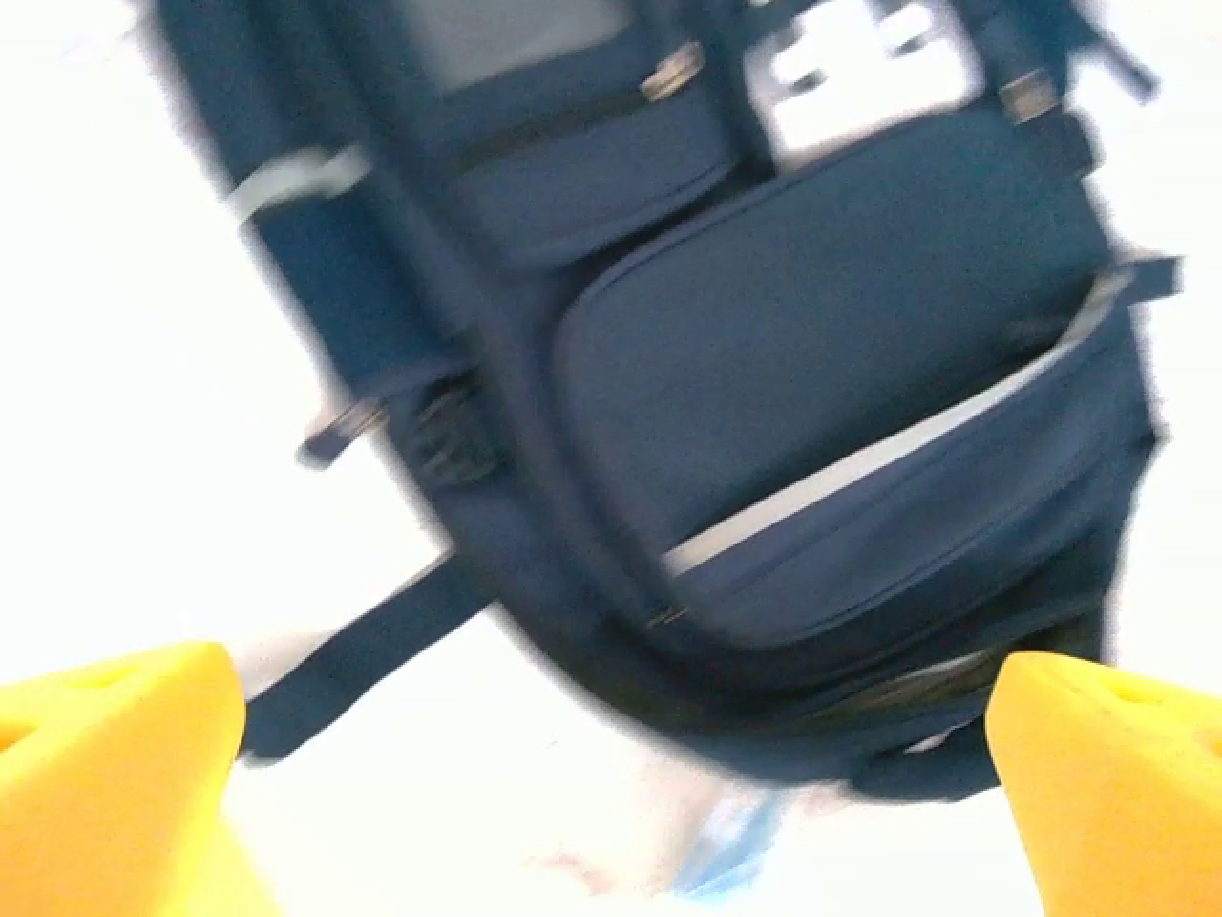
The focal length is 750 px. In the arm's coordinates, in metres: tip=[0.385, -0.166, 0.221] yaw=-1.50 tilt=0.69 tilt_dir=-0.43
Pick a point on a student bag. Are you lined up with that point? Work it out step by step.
Student bag: at (821, 383)
Going straight down, the gripper lands at: (421, 576)
Gap right in the picture ≈ 0.137 m
Gap up in the picture ≈ 0.075 m
Picture right, in the arm's axes = (cos(yaw), sin(yaw)) = (cos(-1.50), sin(-1.50)) = (0.071, -0.997)
Picture up, in the arm's axes = (-sin(yaw), cos(yaw)) = (0.997, 0.071)
Move = gap right × picture right + gap up × picture up = 0.137 × (0.071, -0.997) + 0.075 × (0.997, 0.071) = (0.085, -0.131) m
Target = tip + move = (0.385, -0.166) + (0.085, -0.131) = (0.470, -0.297) m
Distance to move = √(0.085² + (-0.131)²) = 0.156 m
Lined up (within 0.02 m)? 0.156 ≥ 0.02, so no
